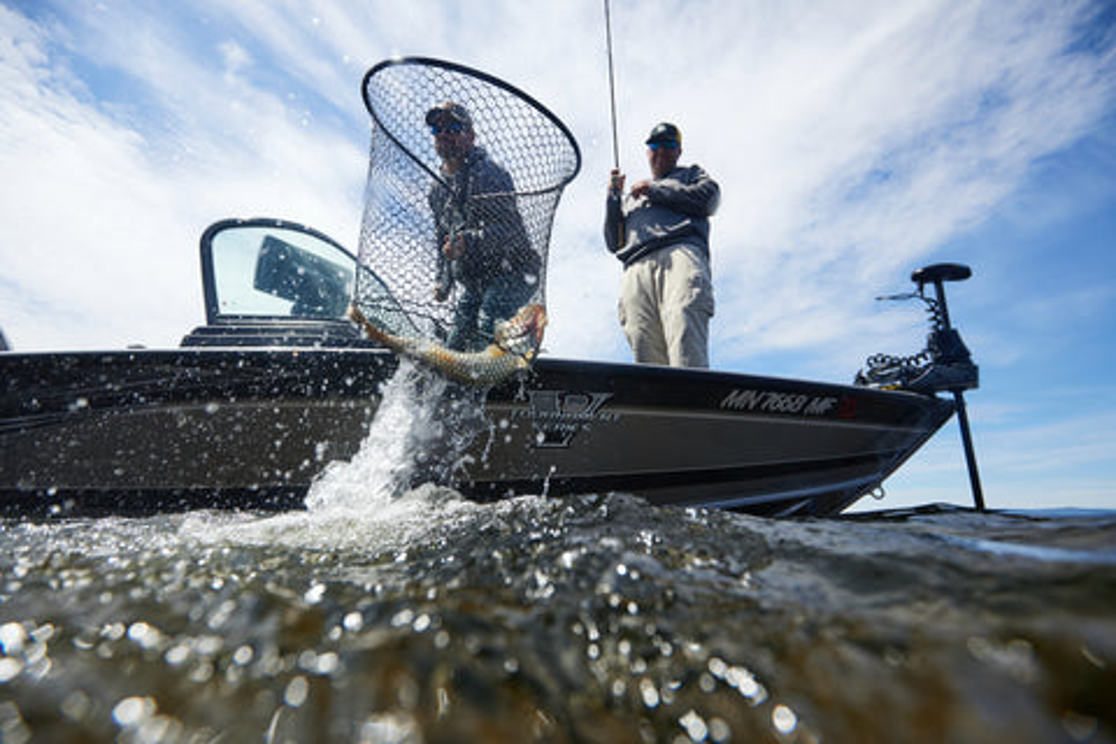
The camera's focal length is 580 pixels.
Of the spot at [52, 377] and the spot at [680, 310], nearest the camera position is the spot at [52, 377].
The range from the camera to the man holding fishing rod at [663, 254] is 3.5 m.
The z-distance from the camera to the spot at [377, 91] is 2.5 m.
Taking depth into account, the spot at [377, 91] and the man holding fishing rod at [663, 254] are 1.8 m apart.
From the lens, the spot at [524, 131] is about 2.7 m away.
